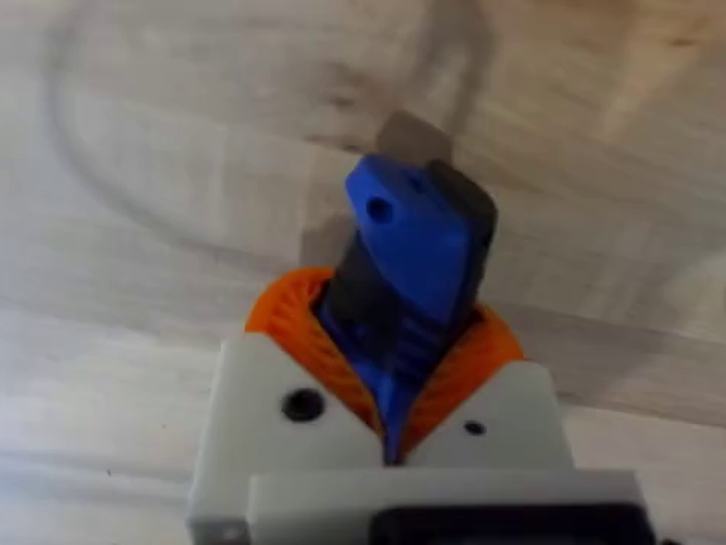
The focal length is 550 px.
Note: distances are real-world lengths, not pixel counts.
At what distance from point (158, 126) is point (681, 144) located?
17.3 centimetres

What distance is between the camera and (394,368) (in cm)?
18.5

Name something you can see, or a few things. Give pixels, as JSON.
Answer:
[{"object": "blue screwdriver", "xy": [409, 249]}]

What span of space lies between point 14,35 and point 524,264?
0.600 ft

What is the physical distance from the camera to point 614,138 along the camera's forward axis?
0.591 ft

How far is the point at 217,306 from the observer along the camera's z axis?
220 millimetres

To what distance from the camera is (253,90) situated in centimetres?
17.5

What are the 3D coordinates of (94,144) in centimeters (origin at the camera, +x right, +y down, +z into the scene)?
(-8.9, -4.2, 18.6)

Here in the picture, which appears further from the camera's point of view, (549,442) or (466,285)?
(466,285)

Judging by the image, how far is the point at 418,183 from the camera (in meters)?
0.170

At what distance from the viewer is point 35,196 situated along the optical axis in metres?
0.197

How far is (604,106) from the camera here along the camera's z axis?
175mm

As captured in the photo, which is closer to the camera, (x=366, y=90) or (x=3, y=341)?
(x=366, y=90)

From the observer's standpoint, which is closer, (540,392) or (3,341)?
(540,392)

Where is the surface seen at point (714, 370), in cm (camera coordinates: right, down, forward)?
(15.2, 4.2, 23.4)

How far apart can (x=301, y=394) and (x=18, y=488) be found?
0.690 feet

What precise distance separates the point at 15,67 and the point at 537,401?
186 millimetres

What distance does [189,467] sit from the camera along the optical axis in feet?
0.885
